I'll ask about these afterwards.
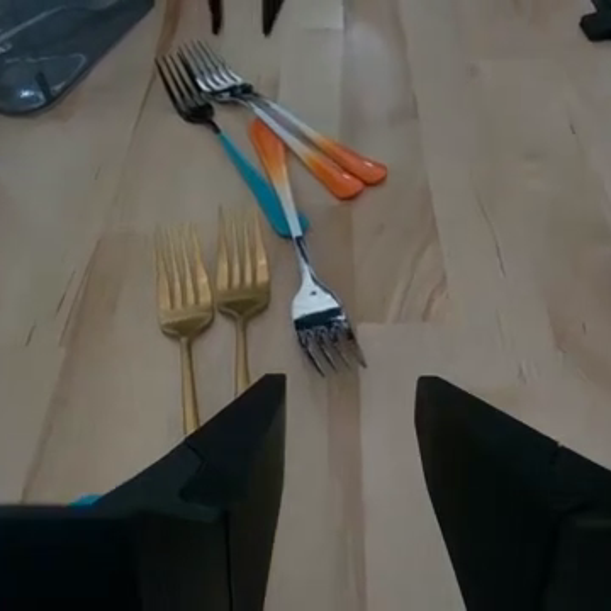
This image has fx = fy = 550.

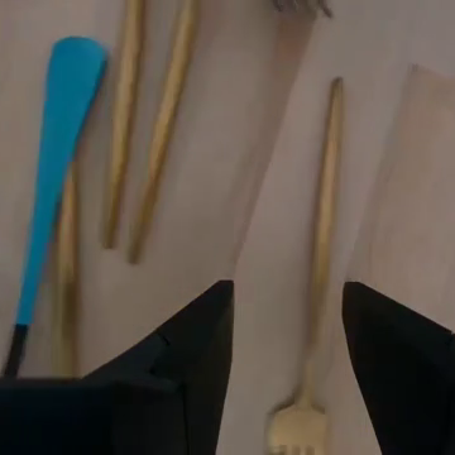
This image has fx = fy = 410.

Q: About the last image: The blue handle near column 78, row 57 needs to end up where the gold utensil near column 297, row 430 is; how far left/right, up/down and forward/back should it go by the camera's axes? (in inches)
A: 3 inches to the right, 6 inches down, 0 inches forward
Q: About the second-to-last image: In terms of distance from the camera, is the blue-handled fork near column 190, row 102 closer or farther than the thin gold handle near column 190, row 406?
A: farther
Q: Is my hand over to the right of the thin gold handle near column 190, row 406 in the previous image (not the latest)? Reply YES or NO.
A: YES
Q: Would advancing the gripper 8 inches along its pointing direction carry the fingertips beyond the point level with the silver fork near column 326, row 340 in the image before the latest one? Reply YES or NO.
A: YES
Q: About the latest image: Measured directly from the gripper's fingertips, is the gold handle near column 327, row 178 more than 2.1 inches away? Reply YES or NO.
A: YES
